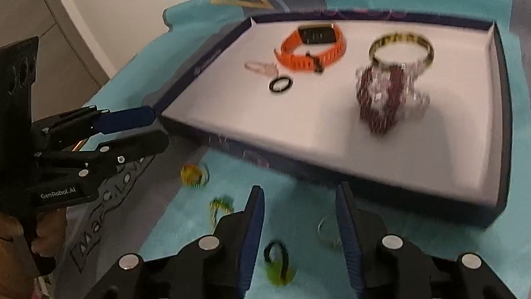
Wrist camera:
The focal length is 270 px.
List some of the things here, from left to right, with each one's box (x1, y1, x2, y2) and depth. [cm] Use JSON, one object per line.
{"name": "black hair tie", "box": [269, 75, 293, 94], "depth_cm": 25.5}
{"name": "orange smart band", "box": [274, 24, 346, 73], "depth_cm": 27.1}
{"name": "dark red beaded bracelet", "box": [357, 66, 404, 135], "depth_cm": 18.0}
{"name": "yellow black bracelet", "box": [369, 33, 434, 71], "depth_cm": 23.8}

